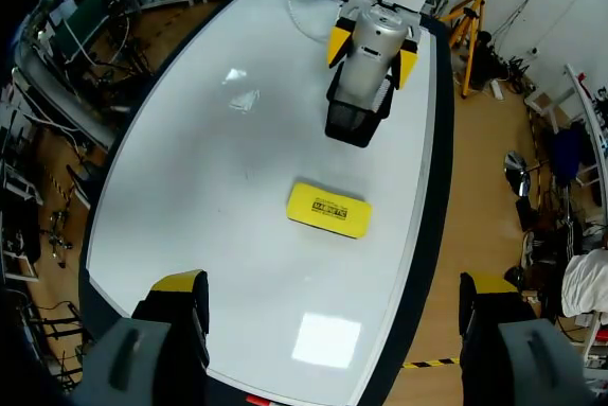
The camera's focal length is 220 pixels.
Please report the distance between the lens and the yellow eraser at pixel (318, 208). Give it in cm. approximately 28.7 centimeters
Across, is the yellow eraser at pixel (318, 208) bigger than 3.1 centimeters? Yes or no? yes
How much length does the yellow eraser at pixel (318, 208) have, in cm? approximately 10.8 centimeters
